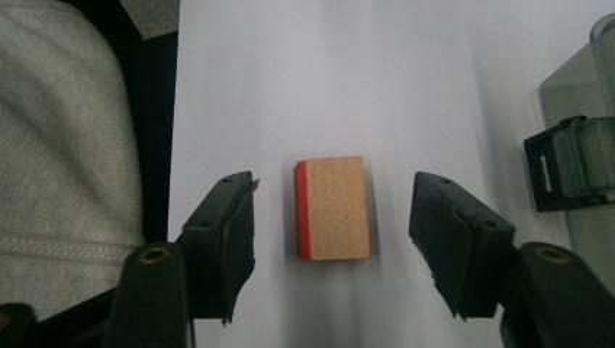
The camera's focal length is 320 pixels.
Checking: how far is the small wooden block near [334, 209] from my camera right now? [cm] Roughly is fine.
about 11 centimetres
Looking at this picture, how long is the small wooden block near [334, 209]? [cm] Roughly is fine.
about 3 centimetres
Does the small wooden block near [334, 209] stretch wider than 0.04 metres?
no
